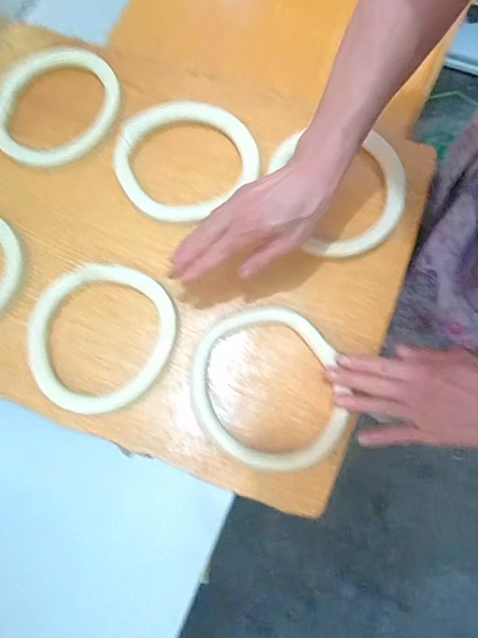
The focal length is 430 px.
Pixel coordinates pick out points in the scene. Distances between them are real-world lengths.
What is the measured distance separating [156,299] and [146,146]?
19.2 centimetres

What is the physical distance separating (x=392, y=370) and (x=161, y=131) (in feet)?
1.25

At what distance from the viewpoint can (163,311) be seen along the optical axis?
468mm

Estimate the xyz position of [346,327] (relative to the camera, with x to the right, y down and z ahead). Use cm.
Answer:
(11.4, 0.9, 45.8)

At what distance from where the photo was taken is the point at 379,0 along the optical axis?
31.4cm

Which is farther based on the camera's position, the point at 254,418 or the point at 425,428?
the point at 254,418

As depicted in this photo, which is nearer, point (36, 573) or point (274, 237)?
point (274, 237)

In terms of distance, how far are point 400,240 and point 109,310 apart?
332 millimetres

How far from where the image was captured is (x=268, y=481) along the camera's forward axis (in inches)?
16.66

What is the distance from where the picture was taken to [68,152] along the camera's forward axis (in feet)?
1.72

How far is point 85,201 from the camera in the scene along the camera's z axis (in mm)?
511

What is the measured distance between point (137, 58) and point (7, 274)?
32.4cm

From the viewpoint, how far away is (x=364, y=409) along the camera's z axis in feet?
1.35

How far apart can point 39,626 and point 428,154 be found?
0.73 m

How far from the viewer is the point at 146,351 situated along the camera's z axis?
0.46 metres

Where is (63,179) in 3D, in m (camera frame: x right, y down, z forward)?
(-0.211, -0.168, 0.520)

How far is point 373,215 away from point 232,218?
0.646 feet

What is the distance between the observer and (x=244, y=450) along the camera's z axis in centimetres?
41.7

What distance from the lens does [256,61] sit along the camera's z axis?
574 mm

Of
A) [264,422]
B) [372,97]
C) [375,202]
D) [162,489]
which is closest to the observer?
[372,97]

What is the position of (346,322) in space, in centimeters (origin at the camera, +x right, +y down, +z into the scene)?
(11.5, 0.4, 46.0)

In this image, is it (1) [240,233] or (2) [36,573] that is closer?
(1) [240,233]

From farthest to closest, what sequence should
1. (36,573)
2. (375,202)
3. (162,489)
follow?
(162,489), (36,573), (375,202)
